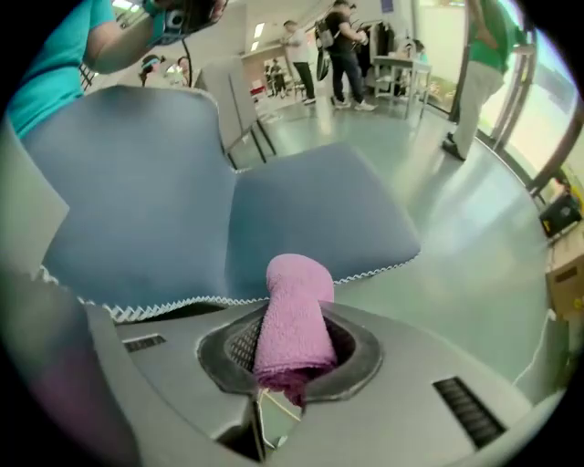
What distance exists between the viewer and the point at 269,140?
1.15 meters

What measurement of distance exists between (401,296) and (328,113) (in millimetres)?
2251

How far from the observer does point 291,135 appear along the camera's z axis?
1403 mm

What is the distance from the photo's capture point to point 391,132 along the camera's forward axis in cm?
106.7

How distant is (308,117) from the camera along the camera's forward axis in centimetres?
162.7

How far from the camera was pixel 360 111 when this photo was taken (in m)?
1.46

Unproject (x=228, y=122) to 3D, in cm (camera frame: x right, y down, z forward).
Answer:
(-32.0, -53.0, 54.3)

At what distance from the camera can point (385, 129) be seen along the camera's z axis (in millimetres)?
1121

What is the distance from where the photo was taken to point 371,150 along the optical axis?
97.1 cm

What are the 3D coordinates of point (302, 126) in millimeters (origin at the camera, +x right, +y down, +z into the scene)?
(116, -1292, 1482)

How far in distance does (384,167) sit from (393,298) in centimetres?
87.5

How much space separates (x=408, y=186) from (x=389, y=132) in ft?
2.73

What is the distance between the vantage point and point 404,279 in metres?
0.54

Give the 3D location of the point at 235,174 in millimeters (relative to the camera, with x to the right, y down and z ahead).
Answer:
(-185, -178, 409)

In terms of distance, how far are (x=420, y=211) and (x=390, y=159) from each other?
20.08 inches

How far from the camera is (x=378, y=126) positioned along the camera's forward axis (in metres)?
1.17
